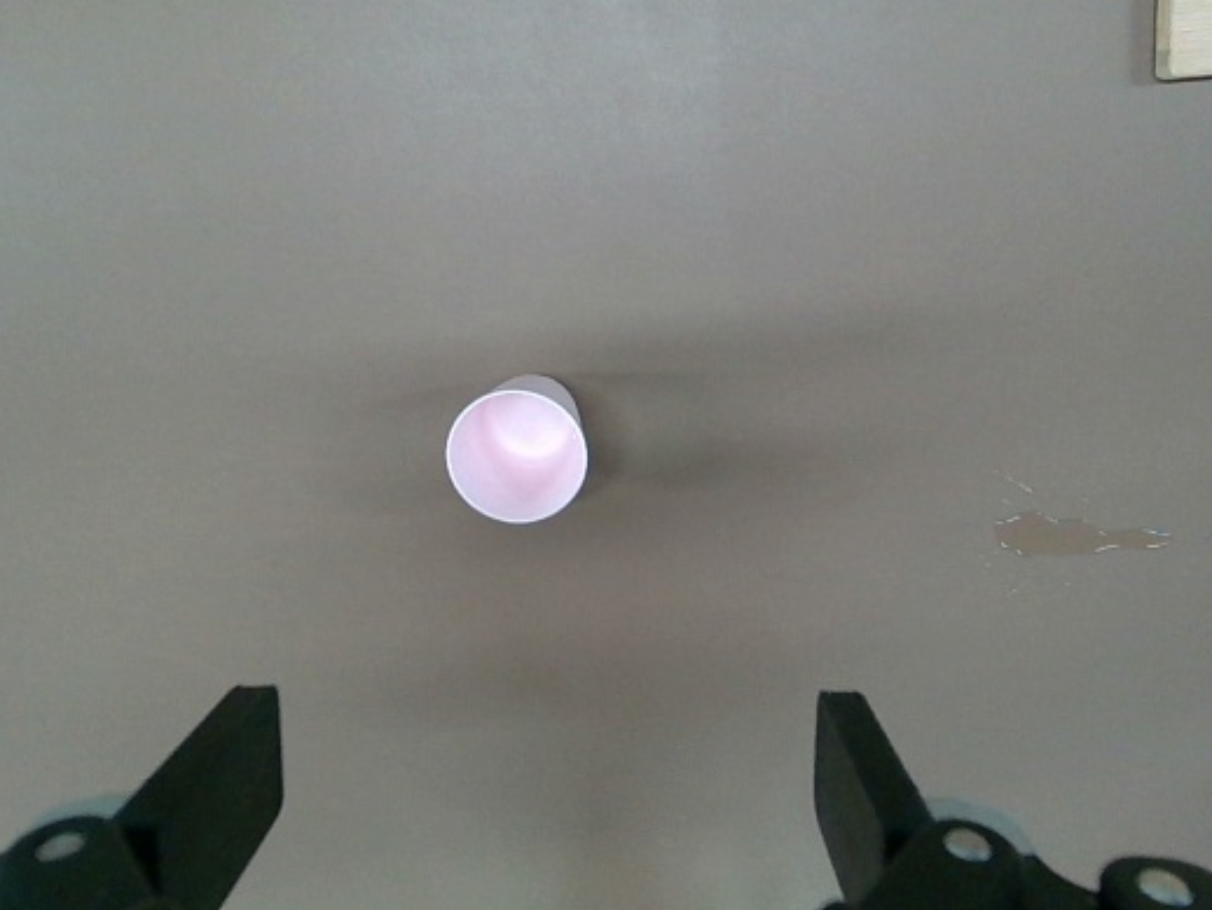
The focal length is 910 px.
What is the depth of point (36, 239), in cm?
54.9
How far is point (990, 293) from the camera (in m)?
0.55
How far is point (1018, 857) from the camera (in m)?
0.10
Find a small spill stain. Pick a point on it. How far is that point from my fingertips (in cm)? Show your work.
Where the fingertips would meet: at (554, 710), depth ~ 16.4 cm
Small spill stain: at (1072, 536), depth ~ 58.3 cm
Ahead = object depth - fingertip depth = 58.3 - 16.4 = 41.9 cm
Right of the fingertips ~ 30.9 cm
Down from the fingertips ~ 4.7 cm
Distance = sqrt(ahead**2 + right**2 + down**2) = sqrt(41.9**2 + 30.9**2 + 4.7**2) = 52.3 cm
